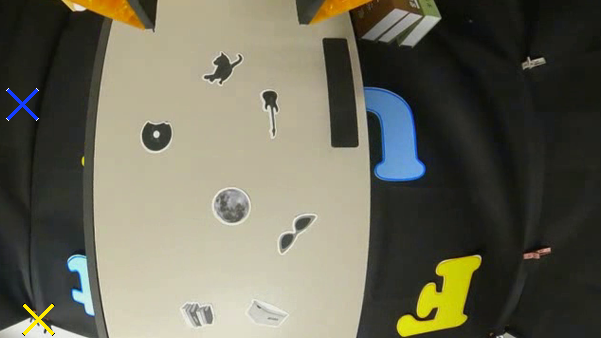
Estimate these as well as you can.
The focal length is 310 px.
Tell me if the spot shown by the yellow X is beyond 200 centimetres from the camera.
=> no
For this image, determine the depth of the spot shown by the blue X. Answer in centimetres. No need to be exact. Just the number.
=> 89
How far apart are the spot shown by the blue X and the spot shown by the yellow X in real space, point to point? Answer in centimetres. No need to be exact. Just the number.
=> 116
